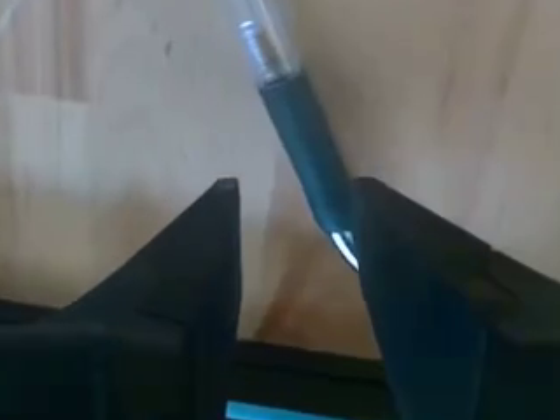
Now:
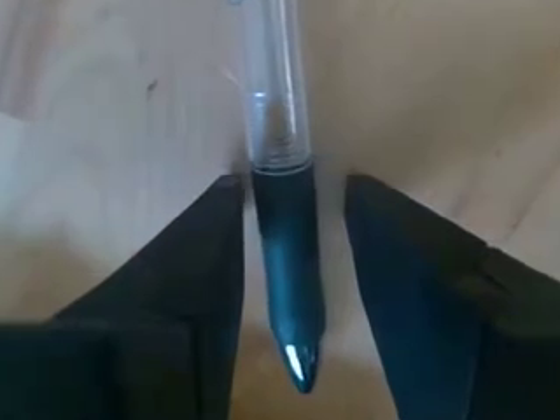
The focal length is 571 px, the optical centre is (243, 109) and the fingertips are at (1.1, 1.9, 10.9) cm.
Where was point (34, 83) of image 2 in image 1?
[83, 70]
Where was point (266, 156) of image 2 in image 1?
[265, 74]
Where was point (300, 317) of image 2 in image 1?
[336, 209]
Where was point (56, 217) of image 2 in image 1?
[128, 176]
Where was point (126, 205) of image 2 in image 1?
[177, 153]
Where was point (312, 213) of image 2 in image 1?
[321, 119]
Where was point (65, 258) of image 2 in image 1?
[142, 206]
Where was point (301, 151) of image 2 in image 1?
[292, 63]
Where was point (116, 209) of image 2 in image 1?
[174, 158]
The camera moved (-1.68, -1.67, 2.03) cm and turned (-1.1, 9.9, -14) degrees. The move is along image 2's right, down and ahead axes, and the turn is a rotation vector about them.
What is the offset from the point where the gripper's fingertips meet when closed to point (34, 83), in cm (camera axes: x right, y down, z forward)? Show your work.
Same point in image 1: (83, 70)
Lens distortion: small
Corrected for the turn = (83, 70) rotated by (1.1, -9.9, 14) degrees = (-12, 3)
Parallax in y = 3 - 83 = -80 px
Pixels from centre = 3 - 109 = -106 px
Depth = (focal length · move down - pixels from centre · move ahead) / parallax = (571 · (-1.67) - (-106) · 2.03) / (-80) = (-953.57 - (-215.18)) / (-80) = -738.39 / (-80) = 9.2 cm
Right of the camera = (x - centre x) · depth / focal length = (34 - 243) · 9.2 / 571 = -3.4 cm
Down from the camera = (y - centre y) · depth / focal length = (83 - 109) · 9.2 / 571 = -0.4 cm
From the fingertips = (right, down, depth) - fingertips = (-3.4, -0.4, 9.2) - (1.1, 1.9, 10.9) = (-4.5, -2.3, -1.7) cm
Between the fingers? no
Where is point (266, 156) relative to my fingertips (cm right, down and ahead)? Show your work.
Same point in image 1: (265, 74)
Lens distortion: small
Corrected for the turn = (265, 74) rotated by (1.1, -9.9, 14) degrees = (176, 57)
Parallax in y = 57 - 156 = -99 px
Pixels from centre = 57 - 109 = -52 px
Depth = (focal length · move down - pixels from centre · move ahead) / parallax = (571 · (-1.67) - (-52) · 2.03) / (-99) = (-953.57 - (-105.56)) / (-99) = -848.01 / (-99) = 8.6 cm
Right of the camera = (x - centre x) · depth / focal length = (266 - 243) · 8.6 / 571 = 0.3 cm
Down from the camera = (y - centre y) · depth / focal length = (156 - 109) · 8.6 / 571 = 0.7 cm
From the fingertips = (right, down, depth) - fingertips = (0.3, 0.7, 8.6) - (1.1, 1.9, 10.9) = (-0.8, -1.2, -2.3) cm
Between the fingers? no
